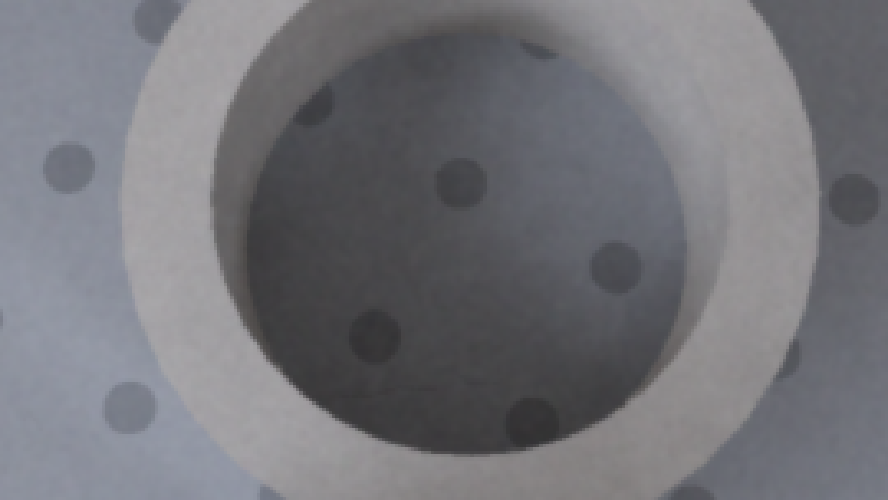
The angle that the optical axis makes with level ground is 81 deg.
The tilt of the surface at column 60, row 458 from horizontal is 0 deg.
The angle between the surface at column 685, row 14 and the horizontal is 0 deg.
